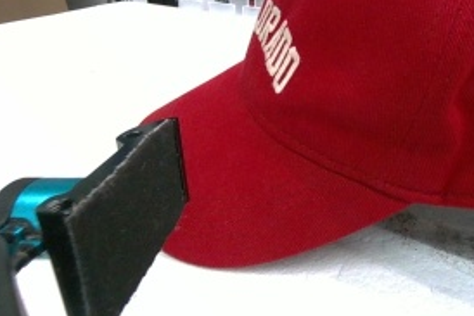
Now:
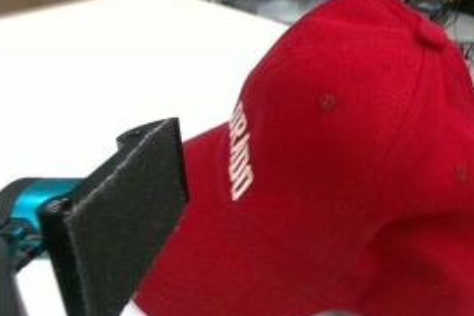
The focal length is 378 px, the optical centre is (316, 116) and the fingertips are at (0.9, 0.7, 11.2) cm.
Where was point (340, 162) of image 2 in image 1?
out of view
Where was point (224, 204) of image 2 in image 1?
[263, 106]
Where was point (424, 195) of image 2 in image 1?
out of view
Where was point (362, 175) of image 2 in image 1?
out of view
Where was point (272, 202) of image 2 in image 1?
[330, 74]
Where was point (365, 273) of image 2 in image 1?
[454, 139]
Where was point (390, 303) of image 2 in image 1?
out of view
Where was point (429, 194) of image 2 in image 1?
out of view
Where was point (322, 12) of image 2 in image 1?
out of view
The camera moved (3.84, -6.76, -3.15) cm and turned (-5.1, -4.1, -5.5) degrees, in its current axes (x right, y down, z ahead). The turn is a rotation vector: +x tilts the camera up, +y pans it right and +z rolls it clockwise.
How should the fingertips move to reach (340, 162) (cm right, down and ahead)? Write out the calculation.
In image 1: out of view, so can't triangulate
Depth ≈ 14.9 cm
Right of the camera = (x − centre x) × depth / focal length = (340 − 316) × 14.9 / 378 = 0.9 cm
Down from the camera = (y − centre y) × depth / focal length = (162 − 116) × 14.9 / 378 = 1.8 cm
From the fingertips = (right, down, depth) − fingertips = (0.9, 1.8, 14.9) − (0.9, 0.7, 11.2) = (0.0, 1.1, 3.7) cm
Between the fingers? no
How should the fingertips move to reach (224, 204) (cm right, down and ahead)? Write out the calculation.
In image 1: (263, 106)
Lens distortion: small
Corrected for the turn = (263, 106) rotated by (5.1, 4.1, 5.5) degrees = (293, 69)
Shift in y = 69 − 204 = -135 px
Pixels from centre = 69 − 116 = -47 px
Depth = (focal length × move down − pixels from centre × move ahead) / shift = (378 × (-6.76) − (-47) × (-3.15)) / (-135) = (-2555.28 − 148.05) / (-135) = -2703.33 / (-135) = 20.0 cm
Right of the camera = (x − centre x) × depth / focal length = (224 − 316) × 20.0 / 378 = -4.9 cm
Down from the camera = (y − centre y) × depth / focal length = (204 − 116) × 20.0 / 378 = 4.7 cm
From the fingertips = (right, down, depth) − fingertips = (-4.9, 4.7, 20.0) − (0.9, 0.7, 11.2) = (-5.8, 4.0, 8.8) cm
Between the fingers? no
